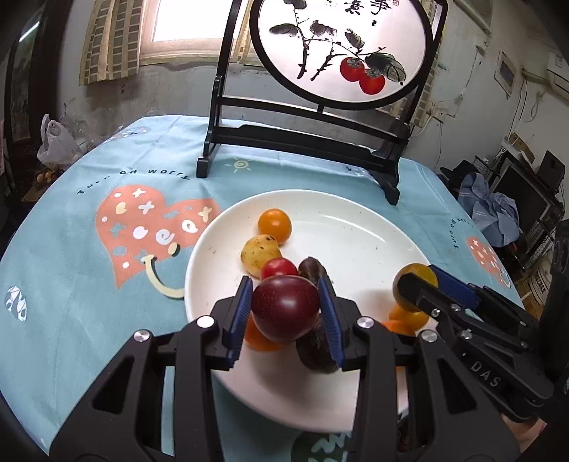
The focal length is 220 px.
Operator: Can you tell how far the dark red plum seen at [284, 307] is from the camera? In centimeters, please.
Robot: About 10.1 cm from the camera.
Operator: Looking at this photo, is the white plate seen at [362, 231] or pixel [334, 383] farther from where the picture was taken?
Robot: The white plate seen at [362, 231], it's more distant.
Operator: Pixel [313, 46] — depth? In centimeters, please.
Robot: Approximately 25.7 cm.
